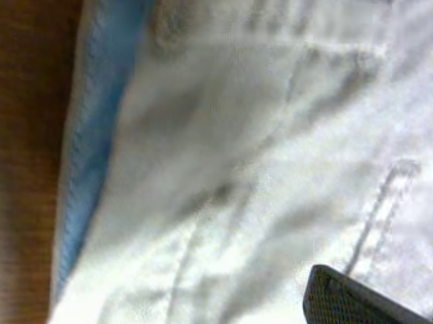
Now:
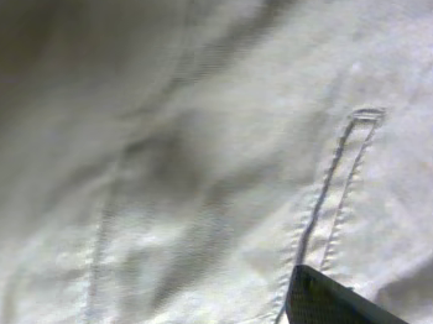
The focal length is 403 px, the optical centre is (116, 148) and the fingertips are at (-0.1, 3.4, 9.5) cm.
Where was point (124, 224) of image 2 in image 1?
[202, 253]
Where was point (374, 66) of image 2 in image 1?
[414, 124]
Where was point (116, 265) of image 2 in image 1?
[191, 288]
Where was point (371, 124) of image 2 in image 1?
[408, 173]
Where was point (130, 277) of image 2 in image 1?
[201, 300]
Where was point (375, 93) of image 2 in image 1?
[413, 146]
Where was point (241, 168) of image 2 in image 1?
[301, 209]
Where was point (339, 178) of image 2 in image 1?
[378, 220]
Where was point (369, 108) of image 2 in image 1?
[407, 158]
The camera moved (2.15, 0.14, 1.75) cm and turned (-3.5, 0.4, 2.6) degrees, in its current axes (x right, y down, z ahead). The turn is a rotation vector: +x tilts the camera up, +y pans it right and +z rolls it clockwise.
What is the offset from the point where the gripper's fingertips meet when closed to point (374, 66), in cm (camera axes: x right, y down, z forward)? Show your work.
Match in image 1: (414, 124)
Lens distortion: small, but there's too little parallax to triangulate reliably
Depth by eye ≈ 11.7 cm
Right of the camera = (x - centre x) * depth / focal length = (374 - 116) * 11.7 / 403 = 7.5 cm
Down from the camera = (y - centre y) * depth / focal length = (66 - 148) * 11.7 / 403 = -2.4 cm
Offset = (right, down, depth) - fingertips = (7.5, -2.4, 11.7) - (-0.1, 3.4, 9.5) = (7.6, -5.8, 2.2) cm
Between the fingers? no
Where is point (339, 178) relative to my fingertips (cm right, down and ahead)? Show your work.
Match in image 1: (378, 220)
Lens distortion: small, but there's too little parallax to triangulate reliably
Depth by eye ≈ 12.9 cm
Right of the camera = (x - centre x) * depth / focal length = (339 - 116) * 12.9 / 403 = 7.1 cm
Down from the camera = (y - centre y) * depth / focal length = (178 - 148) * 12.9 / 403 = 1.0 cm
Offset = (right, down, depth) - fingertips = (7.1, 1.0, 12.9) - (-0.1, 3.4, 9.5) = (7.2, -2.4, 3.4) cm
Between the fingers? no
